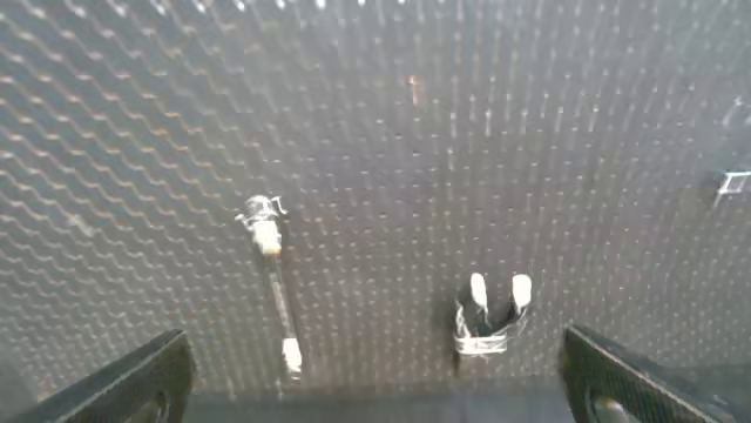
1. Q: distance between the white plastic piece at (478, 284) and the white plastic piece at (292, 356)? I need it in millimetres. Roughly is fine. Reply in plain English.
Best guess: 192mm.
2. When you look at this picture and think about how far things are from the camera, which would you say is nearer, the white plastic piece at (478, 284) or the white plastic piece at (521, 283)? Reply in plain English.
The white plastic piece at (521, 283) is closer.
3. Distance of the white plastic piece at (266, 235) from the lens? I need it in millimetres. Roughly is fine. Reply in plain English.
Roughly 304mm from the viewpoint.
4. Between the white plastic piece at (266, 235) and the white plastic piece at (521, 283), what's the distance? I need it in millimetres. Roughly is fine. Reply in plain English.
roughly 197mm
